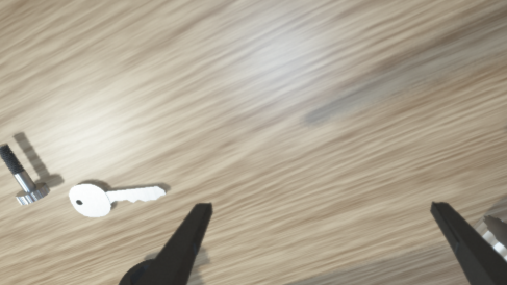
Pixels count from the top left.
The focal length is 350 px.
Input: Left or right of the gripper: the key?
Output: left
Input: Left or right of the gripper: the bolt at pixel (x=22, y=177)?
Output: left
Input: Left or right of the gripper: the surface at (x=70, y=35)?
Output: left
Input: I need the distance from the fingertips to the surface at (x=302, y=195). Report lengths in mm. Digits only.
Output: 50
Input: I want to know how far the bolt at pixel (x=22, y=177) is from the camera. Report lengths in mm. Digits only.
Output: 180
